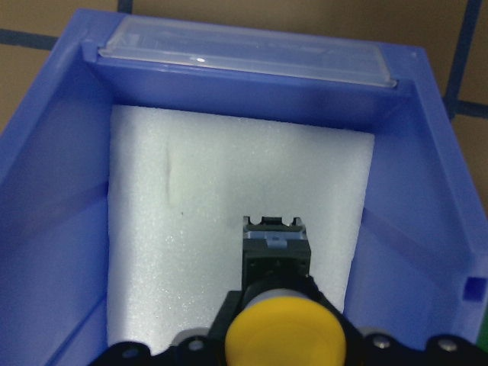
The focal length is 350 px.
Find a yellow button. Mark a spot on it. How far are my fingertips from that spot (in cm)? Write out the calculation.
Where the fingertips would meet: pixel (273, 311), depth ≈ 16.0 cm
Yellow button: pixel (282, 331), depth ≈ 11.0 cm
Forward = object depth − fingertip depth = 11.0 − 16.0 = -5.0 cm
Right of the fingertips ≈ -0.1 cm
Down from the fingertips ≈ -1.2 cm
Straight-line distance = √(forward² + right² + down²) = √((-5.0)² + (-0.1)² + (-1.2)²) = 5.1 cm
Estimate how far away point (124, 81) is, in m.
0.199
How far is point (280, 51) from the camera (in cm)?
19.3
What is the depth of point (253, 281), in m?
0.154
